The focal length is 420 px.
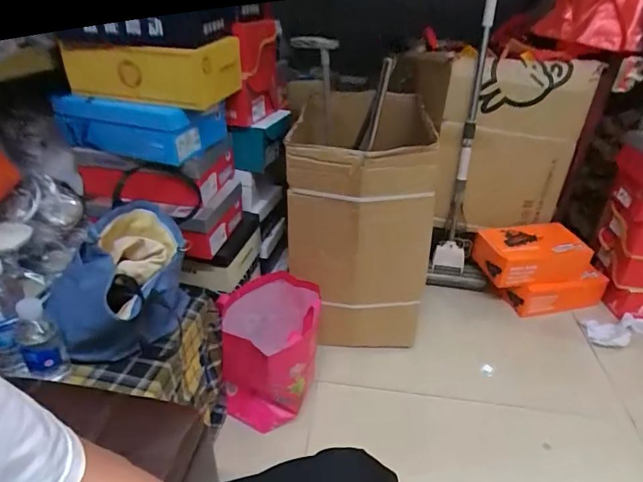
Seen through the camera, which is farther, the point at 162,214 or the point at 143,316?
the point at 162,214

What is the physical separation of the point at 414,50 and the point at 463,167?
1.410ft

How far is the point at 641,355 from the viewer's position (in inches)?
48.79

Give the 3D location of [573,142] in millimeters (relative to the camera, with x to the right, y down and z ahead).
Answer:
(760, -296, 1279)

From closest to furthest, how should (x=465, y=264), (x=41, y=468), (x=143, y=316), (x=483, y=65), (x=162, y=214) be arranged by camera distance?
(x=41, y=468)
(x=143, y=316)
(x=162, y=214)
(x=483, y=65)
(x=465, y=264)

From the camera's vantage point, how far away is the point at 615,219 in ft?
4.428

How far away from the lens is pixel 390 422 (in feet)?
3.546

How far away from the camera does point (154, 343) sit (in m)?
0.764

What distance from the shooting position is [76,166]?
1.014 m

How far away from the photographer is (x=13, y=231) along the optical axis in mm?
875

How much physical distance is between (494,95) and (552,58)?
17.3 centimetres

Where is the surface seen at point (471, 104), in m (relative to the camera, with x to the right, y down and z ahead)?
(0.439, -0.400, 1.242)

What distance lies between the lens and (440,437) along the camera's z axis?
3.403 ft

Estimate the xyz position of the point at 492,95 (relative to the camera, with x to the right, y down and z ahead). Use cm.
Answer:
(50.0, -42.6, 123.7)

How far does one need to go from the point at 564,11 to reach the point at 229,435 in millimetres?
1494

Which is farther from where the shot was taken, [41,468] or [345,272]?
[345,272]

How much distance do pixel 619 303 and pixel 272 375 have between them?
1.139m

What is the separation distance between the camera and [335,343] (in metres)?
1.261

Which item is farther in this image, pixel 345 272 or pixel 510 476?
pixel 345 272

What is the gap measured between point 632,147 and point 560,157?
182mm

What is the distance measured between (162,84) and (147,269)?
0.363m

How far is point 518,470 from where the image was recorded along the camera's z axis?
94.2cm

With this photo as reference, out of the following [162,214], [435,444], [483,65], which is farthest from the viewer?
[483,65]
